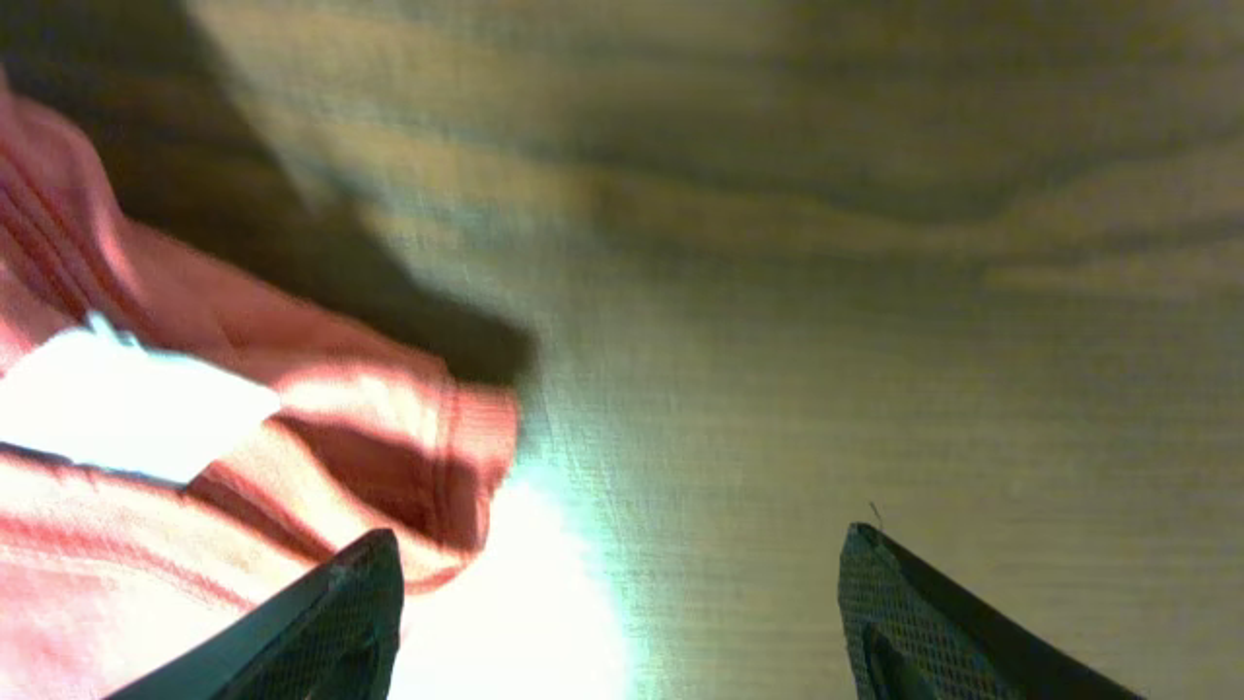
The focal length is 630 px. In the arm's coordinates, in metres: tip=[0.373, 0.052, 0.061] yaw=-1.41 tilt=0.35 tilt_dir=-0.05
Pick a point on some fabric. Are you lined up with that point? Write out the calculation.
Fabric: pixel (140, 562)
Going straight down, the gripper lands at: (596, 455)
Error right in the image ≈ -0.112 m
Error up in the image ≈ -0.024 m
Image right, in the arm's axes = (cos(yaw), sin(yaw)) = (cos(-1.41), sin(-1.41)) = (0.160, -0.987)
Image up, in the arm's axes = (-sin(yaw), cos(yaw)) = (0.987, 0.160)
Move = error right * image right + error up * image up = -0.112 * (0.160, -0.987) + (-0.024) * (0.987, 0.160) = (-0.042, 0.107) m
New position = tip + move = (0.373, 0.052) + (-0.042, 0.107) = (0.331, 0.159) m
Distance to move = sqrt((-0.042)^2 + 0.107^2) = 0.115 m
Lined up (within 0.02 m)? 0.115 >= 0.02, so no
